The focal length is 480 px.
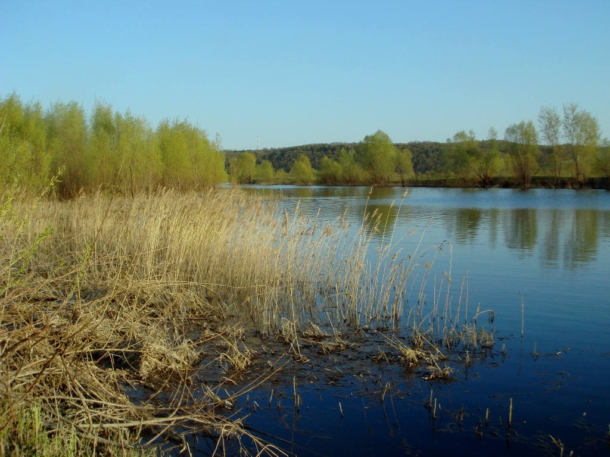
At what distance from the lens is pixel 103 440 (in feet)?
9.69

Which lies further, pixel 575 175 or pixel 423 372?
pixel 575 175

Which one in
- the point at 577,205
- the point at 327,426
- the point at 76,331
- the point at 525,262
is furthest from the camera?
the point at 577,205

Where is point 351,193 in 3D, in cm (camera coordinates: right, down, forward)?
(444, -336, 4550)

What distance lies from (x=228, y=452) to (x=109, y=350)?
1.17m

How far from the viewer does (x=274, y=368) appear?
501cm

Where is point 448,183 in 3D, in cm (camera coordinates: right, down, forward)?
(1634, -511, 5447)

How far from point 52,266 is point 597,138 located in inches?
1776

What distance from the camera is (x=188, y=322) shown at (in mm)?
6535

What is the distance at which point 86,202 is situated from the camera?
10.8 m

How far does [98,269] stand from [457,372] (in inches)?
216

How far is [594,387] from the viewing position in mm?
4703

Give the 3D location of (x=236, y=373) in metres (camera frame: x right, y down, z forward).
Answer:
(-0.69, 1.45, 4.80)

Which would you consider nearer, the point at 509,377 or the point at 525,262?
the point at 509,377

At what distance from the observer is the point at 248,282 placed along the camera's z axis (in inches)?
304

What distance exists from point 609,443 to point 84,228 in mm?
8246

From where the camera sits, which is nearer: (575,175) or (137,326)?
(137,326)

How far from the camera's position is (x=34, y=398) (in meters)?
2.91

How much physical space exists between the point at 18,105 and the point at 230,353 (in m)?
22.1

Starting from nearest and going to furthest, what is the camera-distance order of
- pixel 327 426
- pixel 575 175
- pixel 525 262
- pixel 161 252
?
pixel 327 426
pixel 161 252
pixel 525 262
pixel 575 175

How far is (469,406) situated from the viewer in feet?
14.1

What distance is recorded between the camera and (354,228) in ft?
51.5

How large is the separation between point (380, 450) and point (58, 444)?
2.26m
